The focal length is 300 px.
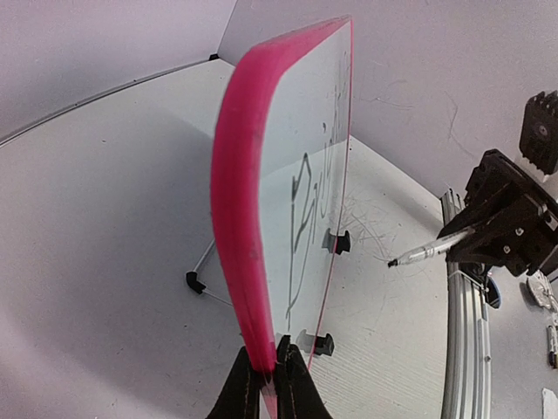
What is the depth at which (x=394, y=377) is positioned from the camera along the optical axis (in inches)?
12.07

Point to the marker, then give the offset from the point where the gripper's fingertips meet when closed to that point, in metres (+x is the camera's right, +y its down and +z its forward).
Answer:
(427, 251), offset (0.097, -0.022, 0.072)

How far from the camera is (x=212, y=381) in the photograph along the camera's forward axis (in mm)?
240

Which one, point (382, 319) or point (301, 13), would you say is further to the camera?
point (301, 13)

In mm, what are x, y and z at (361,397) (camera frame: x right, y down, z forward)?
(102, 218, 276)

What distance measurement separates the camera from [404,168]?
0.717m

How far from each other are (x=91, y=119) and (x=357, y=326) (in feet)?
1.609

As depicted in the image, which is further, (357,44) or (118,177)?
(357,44)

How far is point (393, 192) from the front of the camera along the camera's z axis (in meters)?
0.602

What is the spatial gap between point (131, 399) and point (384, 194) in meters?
0.553

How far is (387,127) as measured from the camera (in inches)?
26.79

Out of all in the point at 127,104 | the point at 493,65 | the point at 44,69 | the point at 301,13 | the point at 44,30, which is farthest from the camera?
the point at 301,13

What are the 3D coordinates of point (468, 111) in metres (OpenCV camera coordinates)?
(0.468, -0.219, 0.575)

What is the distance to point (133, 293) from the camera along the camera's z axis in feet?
0.872

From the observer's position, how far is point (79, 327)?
0.719ft

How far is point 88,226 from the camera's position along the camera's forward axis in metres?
0.289

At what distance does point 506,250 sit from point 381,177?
45.3cm

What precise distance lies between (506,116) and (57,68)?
91.9cm
